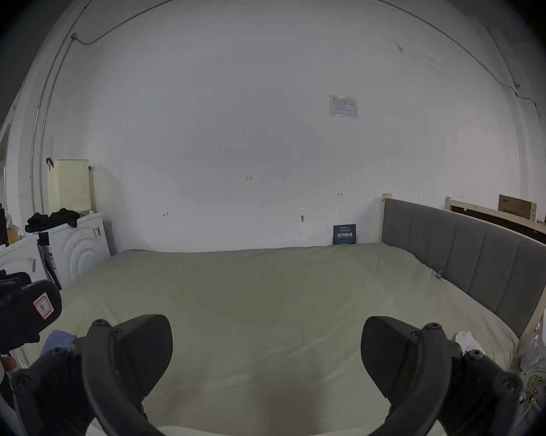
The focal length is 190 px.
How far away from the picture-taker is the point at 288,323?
0.500 m

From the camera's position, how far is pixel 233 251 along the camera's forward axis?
4.094 feet

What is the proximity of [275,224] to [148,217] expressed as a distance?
959 millimetres

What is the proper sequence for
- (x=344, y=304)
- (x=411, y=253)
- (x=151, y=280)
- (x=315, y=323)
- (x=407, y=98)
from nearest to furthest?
(x=315, y=323) → (x=344, y=304) → (x=151, y=280) → (x=411, y=253) → (x=407, y=98)

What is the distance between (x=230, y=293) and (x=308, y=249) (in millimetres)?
615

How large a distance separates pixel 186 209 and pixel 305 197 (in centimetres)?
81.5

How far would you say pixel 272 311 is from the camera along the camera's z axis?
564 millimetres

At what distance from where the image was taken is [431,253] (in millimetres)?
661

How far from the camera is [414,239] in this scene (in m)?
0.798

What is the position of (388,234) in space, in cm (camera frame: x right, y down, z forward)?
(76.5, 9.6, 107.0)

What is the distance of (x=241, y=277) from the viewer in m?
0.809

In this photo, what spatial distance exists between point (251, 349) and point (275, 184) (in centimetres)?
96.8

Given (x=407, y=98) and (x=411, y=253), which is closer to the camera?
(x=411, y=253)

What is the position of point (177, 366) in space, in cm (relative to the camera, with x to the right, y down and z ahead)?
(-24.0, 36.7, 32.0)

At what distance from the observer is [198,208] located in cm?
119.6

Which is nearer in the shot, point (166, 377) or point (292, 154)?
point (166, 377)

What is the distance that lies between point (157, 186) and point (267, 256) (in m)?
0.931

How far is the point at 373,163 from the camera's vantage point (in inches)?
46.14

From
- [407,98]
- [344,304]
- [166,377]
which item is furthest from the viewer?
[407,98]

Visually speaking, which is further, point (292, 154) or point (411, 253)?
point (292, 154)

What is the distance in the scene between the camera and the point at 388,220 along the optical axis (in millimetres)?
1080

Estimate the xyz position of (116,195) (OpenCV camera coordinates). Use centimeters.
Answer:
(-128.0, -21.3, 115.9)

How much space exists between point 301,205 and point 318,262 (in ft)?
1.388
